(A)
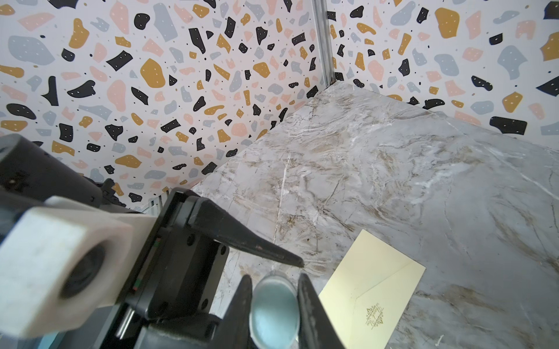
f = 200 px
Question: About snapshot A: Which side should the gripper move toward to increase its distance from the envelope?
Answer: Left

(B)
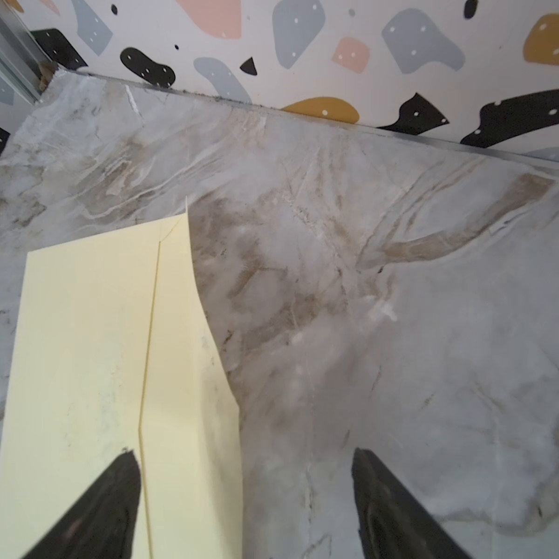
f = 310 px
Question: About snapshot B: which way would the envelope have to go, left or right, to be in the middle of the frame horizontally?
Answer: Right

